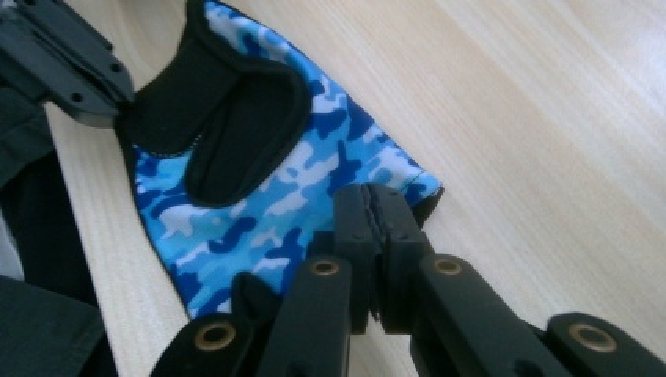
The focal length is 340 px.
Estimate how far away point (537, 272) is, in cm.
12.1
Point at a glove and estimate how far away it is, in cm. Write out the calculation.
Location: (248, 137)
Opposite edges: (135, 203), (342, 89)
Span in pixels = √((342 − 135)² + (203 − 89)²) = 236 px
Actual span ≈ 8.2 cm
Depth = focal length × actual span / span in pixels = 340 × 8.2 / 236 = 11.8 cm
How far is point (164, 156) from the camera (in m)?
0.12
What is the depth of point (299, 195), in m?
0.11
